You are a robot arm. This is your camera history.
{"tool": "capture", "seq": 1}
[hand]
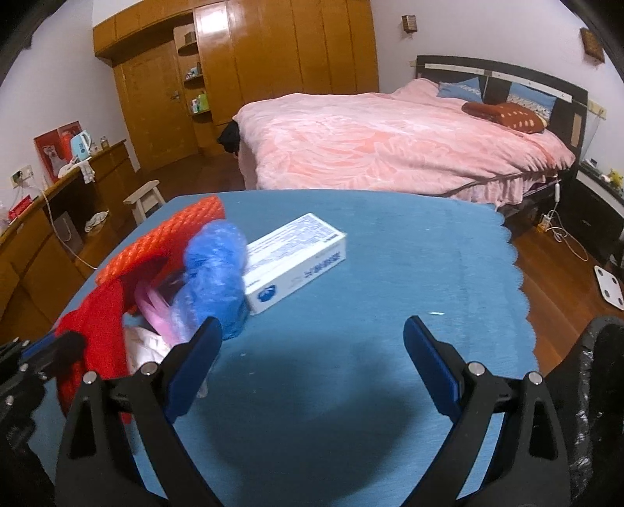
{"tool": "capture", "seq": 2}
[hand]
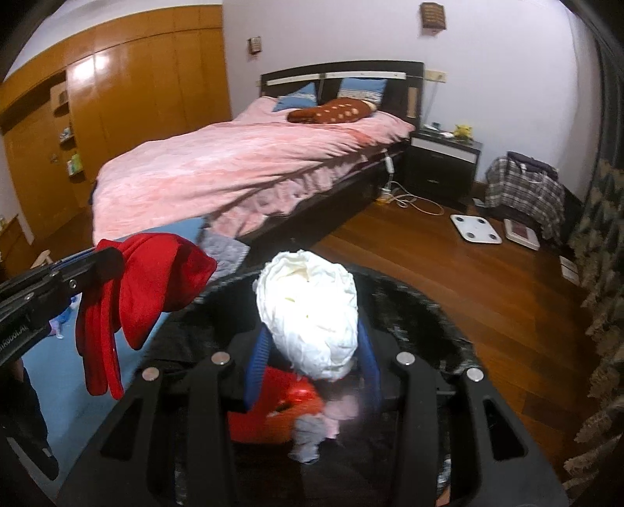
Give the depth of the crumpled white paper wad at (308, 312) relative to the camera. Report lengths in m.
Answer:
Approx. 0.10 m
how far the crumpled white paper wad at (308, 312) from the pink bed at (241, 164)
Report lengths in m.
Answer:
Approx. 0.82 m
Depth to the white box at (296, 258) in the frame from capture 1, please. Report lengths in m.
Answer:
Approx. 0.20 m
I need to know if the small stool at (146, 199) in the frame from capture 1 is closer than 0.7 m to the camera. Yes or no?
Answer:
No
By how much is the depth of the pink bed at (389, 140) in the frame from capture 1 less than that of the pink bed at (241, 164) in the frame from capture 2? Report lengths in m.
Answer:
0.27 m
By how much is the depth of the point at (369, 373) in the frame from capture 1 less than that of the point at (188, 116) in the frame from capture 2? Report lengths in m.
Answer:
2.39 m
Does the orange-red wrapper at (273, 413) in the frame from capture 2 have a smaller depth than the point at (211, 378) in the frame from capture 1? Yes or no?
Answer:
No
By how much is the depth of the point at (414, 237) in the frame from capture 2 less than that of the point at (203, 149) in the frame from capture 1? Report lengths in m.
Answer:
1.46 m
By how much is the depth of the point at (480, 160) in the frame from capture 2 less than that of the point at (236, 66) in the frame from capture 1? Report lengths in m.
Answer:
0.64 m
